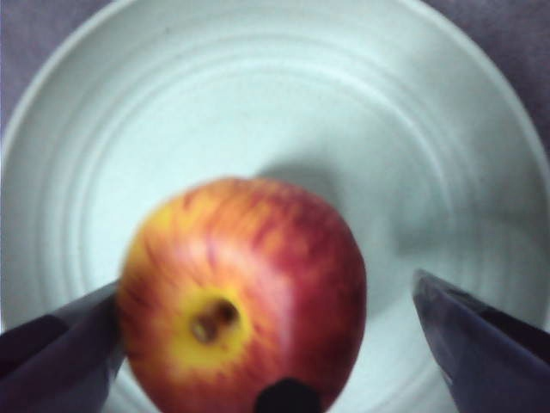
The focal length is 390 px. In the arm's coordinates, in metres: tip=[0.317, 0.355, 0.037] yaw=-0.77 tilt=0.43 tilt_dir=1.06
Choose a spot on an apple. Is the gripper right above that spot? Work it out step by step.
Apple: at (245, 293)
Spot straight below the gripper: (281, 280)
Gap right in the image: about -0.003 m
Gap up in the image: about 0.004 m
Image right, in the arm's axes = (cos(yaw), sin(yaw)) = (cos(-0.77), sin(-0.77)) = (0.718, -0.696)
Image up, in the arm's axes = (-sin(yaw), cos(yaw)) = (0.696, 0.718)
Move = gap right * image right + gap up * image up = -0.003 * (0.718, -0.696) + 0.004 * (0.696, 0.718) = (0.001, 0.005) m
New position = tip + move = (0.317, 0.355) + (0.001, 0.005) = (0.318, 0.360) m
Distance to move = sqrt(0.001^2 + 0.005^2) = 0.005 m
Lined up (within 0.02 m)? 0.005 < 0.02, so yes
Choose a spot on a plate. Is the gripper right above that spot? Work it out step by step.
Plate: at (259, 86)
Spot straight below the gripper: (281, 280)
Gap right in the image: about -0.011 m
Gap up in the image: about 0.072 m
Image right, in the arm's axes = (cos(yaw), sin(yaw)) = (cos(-0.77), sin(-0.77)) = (0.718, -0.696)
Image up, in the arm's axes = (-sin(yaw), cos(yaw)) = (0.696, 0.718)
Move = gap right * image right + gap up * image up = -0.011 * (0.718, -0.696) + 0.072 * (0.696, 0.718) = (0.042, 0.059) m
New position = tip + move = (0.317, 0.355) + (0.042, 0.059) = (0.359, 0.414) m
Distance to move = sqrt(0.042^2 + 0.059^2) = 0.072 m
Lined up (within 0.02 m)? 0.072 >= 0.02, so no
